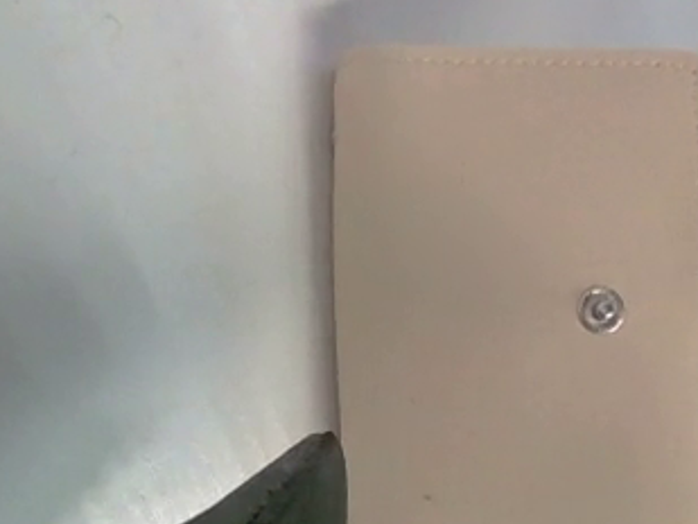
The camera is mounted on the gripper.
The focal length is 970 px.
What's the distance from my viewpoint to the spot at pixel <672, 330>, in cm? 18.4 centimeters
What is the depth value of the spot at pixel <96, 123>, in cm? 16.5 centimeters
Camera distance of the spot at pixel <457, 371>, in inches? 7.3 inches
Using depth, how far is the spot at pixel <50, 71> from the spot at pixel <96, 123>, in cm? 1.0 centimeters
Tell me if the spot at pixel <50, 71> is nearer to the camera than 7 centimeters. nope
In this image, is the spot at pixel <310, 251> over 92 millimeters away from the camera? yep
